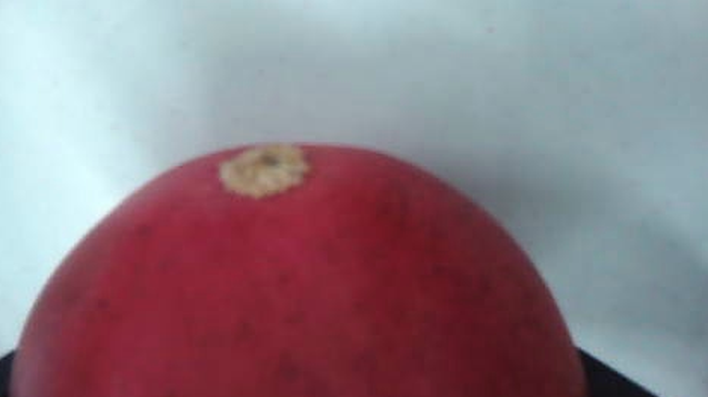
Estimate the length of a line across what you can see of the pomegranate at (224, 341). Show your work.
True size ≈ 6.8 cm
Edge pixels: (20, 341), (571, 341)
Size in the image = 571 - 20 = 551 px
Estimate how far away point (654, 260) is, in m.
0.121
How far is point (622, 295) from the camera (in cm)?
12.4
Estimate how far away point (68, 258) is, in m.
0.088
